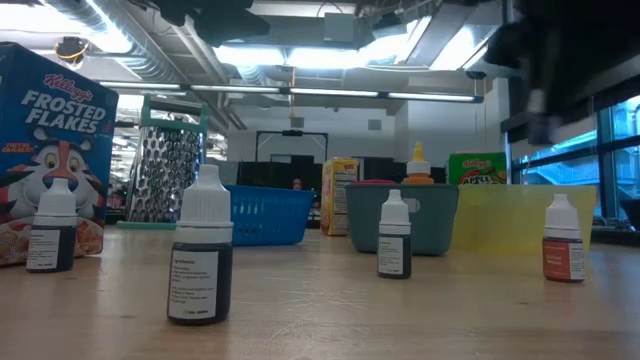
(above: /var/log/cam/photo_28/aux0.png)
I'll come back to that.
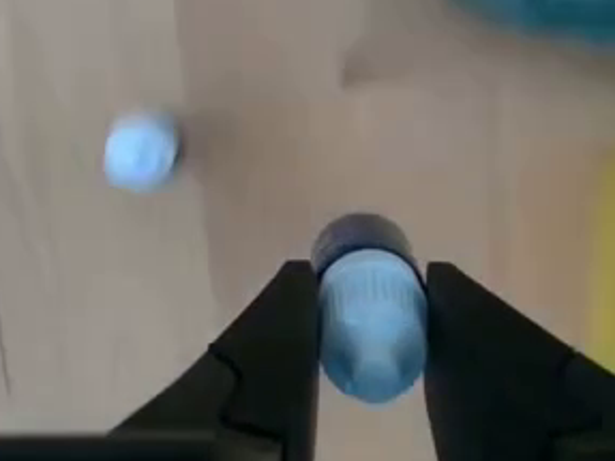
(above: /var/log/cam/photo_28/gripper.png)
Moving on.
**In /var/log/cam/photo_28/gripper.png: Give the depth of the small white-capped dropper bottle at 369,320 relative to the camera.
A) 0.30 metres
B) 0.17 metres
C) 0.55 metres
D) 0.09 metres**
D

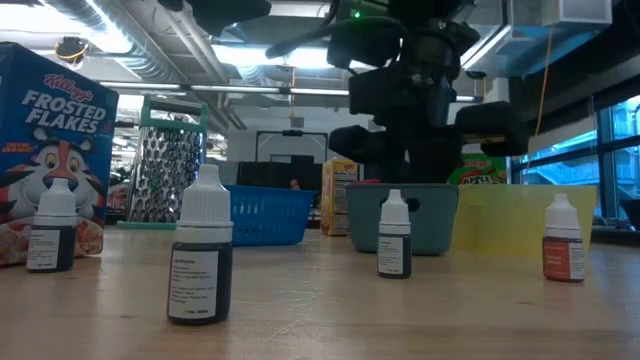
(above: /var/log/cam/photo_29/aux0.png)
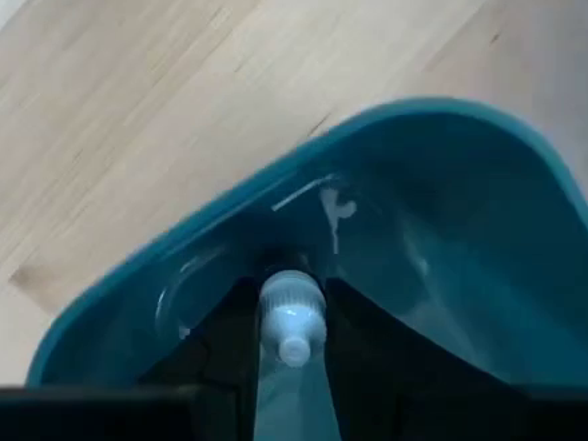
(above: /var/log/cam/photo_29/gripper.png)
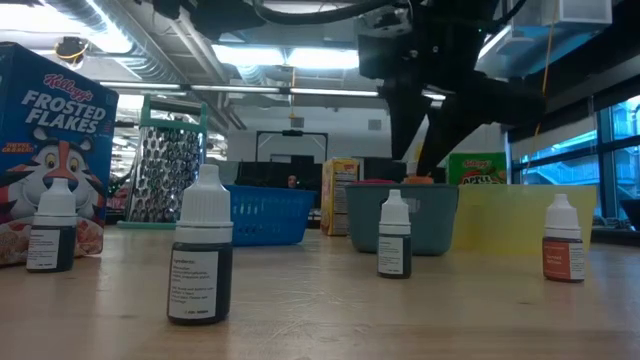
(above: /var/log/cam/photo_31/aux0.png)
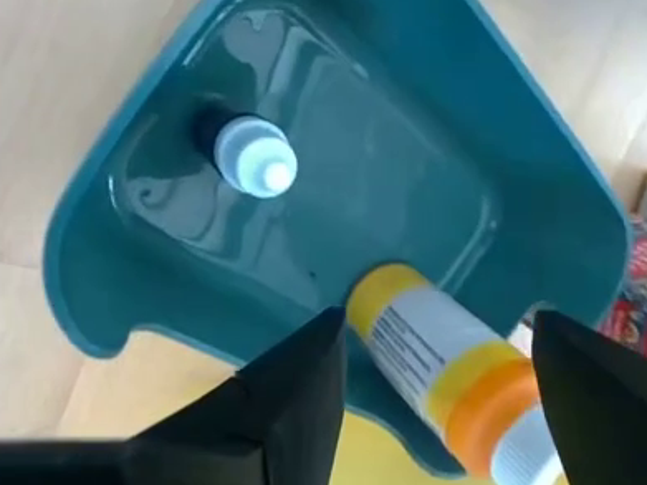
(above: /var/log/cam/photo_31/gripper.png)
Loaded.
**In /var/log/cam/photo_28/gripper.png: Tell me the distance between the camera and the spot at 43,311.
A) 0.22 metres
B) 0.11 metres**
A

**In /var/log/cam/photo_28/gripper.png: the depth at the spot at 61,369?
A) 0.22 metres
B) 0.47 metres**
A

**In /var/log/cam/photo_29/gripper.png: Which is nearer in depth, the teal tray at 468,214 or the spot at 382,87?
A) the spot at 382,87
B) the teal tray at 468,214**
B

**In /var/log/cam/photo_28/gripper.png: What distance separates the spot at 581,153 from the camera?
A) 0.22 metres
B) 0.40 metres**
A

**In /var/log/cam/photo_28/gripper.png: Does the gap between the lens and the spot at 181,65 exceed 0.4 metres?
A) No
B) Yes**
A

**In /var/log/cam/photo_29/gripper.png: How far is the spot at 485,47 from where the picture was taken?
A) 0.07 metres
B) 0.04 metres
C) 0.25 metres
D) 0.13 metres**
D

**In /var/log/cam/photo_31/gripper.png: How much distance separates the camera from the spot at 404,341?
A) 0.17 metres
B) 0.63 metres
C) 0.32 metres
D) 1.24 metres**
A

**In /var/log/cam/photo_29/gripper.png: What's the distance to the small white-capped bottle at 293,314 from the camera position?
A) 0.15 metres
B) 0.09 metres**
B

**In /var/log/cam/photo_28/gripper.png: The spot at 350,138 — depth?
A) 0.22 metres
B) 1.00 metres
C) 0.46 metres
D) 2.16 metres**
A

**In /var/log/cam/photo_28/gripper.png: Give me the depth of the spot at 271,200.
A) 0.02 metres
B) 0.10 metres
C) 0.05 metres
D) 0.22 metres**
D

